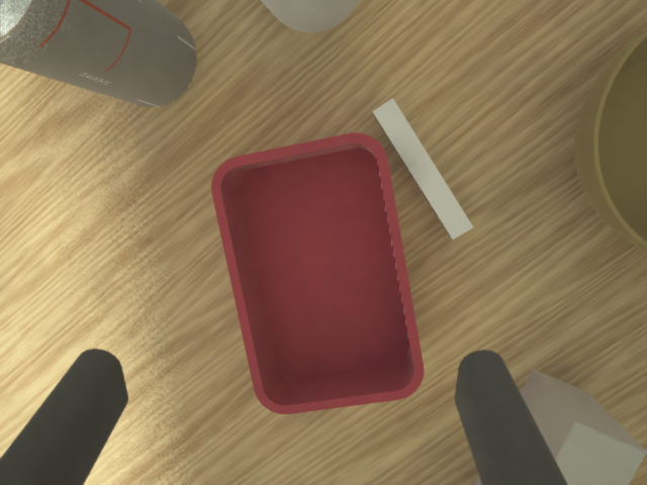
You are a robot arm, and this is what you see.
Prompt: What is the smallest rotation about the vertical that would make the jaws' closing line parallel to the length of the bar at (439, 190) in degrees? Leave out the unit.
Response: 57

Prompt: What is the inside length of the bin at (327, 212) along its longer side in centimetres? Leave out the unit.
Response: 12.3

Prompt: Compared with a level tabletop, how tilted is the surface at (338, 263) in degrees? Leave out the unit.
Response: 0

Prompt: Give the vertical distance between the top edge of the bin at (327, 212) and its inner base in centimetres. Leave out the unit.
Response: 3.6

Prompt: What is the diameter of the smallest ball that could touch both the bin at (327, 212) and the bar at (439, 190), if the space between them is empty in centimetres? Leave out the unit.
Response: 0.6

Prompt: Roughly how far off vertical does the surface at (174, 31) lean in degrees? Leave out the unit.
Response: 0

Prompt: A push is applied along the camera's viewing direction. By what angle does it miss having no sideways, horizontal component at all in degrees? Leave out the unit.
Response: 10

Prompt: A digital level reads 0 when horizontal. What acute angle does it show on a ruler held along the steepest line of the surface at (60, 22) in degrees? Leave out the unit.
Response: 90

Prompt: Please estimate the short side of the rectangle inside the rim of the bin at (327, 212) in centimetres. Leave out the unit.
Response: 7.7

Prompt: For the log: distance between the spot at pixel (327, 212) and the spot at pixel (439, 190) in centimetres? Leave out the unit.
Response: 6.1

